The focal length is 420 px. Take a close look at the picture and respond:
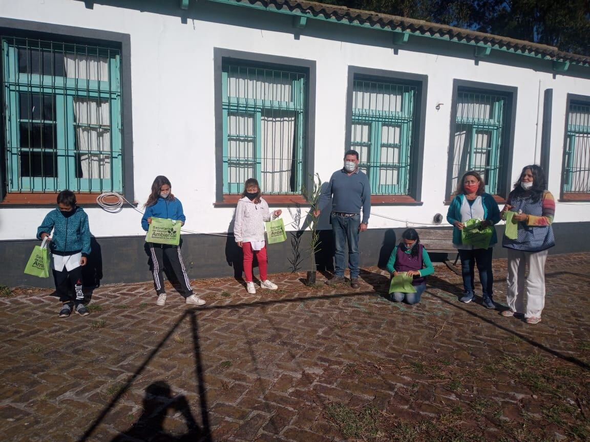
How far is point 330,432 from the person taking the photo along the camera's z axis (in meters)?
2.89

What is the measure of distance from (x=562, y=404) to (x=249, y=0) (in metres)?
6.20

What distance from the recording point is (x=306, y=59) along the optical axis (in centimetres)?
700

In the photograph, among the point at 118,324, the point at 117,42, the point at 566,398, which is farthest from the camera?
the point at 117,42

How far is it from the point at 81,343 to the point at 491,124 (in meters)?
8.34

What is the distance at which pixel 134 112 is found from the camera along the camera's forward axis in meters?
6.11

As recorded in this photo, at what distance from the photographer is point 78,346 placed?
13.7ft

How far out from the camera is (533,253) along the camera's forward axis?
4.88 metres

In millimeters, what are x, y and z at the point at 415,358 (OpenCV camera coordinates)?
(1144, 1310, 4031)

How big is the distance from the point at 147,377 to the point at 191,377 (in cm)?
37

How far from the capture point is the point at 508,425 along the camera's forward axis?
300cm

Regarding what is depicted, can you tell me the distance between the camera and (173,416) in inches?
120

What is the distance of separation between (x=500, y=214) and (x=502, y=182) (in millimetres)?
4092

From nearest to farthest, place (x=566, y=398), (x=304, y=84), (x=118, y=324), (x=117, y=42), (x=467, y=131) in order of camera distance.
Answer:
(x=566, y=398) → (x=118, y=324) → (x=117, y=42) → (x=304, y=84) → (x=467, y=131)

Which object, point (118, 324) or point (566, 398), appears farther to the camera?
point (118, 324)

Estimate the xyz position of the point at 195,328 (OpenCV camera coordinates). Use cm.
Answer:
(-110, 118, 467)

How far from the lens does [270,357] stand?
3.97 m

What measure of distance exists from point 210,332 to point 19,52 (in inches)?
185

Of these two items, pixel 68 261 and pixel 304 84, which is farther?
pixel 304 84

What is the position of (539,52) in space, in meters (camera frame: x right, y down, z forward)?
(4.83, -3.32, 8.35)

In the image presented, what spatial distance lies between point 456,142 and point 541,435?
21.9 ft

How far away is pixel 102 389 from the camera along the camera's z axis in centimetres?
337

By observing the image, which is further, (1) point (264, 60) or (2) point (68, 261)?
(1) point (264, 60)
